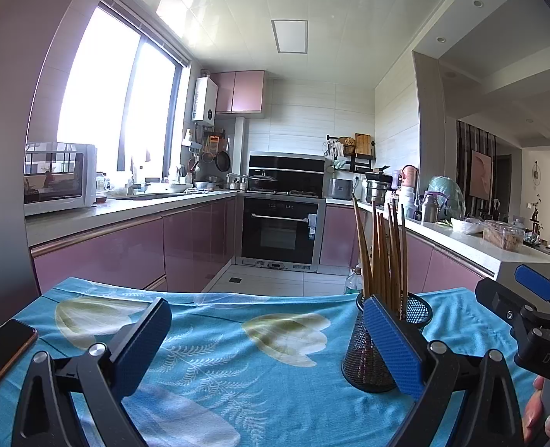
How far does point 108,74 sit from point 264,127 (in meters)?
1.991

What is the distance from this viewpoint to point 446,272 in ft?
2.383

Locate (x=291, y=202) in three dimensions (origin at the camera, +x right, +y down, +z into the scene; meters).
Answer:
(0.162, -0.205, 2.372)

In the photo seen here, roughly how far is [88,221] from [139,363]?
2.449ft

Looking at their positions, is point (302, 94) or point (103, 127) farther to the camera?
point (302, 94)

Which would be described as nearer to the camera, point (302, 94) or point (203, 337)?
point (203, 337)

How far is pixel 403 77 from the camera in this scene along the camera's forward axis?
1640mm

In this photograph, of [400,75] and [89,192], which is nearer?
[89,192]

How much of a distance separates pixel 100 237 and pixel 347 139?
8.961ft

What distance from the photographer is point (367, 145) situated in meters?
2.666

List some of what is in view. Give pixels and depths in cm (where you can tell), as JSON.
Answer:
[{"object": "cup", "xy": [367, 362], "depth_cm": 20.5}, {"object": "microwave", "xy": [58, 178]}, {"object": "cloth", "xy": [226, 368], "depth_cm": 22.9}, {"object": "orange-edged phone", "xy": [0, 354]}, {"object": "oven", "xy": [280, 232], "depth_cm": 244.4}, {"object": "chopsticks", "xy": [381, 256], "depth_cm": 26.7}]

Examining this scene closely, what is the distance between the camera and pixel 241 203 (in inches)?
95.44

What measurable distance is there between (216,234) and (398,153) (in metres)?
1.807

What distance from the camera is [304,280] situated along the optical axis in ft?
7.464

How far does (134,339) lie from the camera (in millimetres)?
70

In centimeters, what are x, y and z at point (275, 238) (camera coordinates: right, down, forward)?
(0.4, 15.1, 246.4)

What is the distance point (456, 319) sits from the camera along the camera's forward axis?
326 millimetres

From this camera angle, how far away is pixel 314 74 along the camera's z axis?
2.435 meters
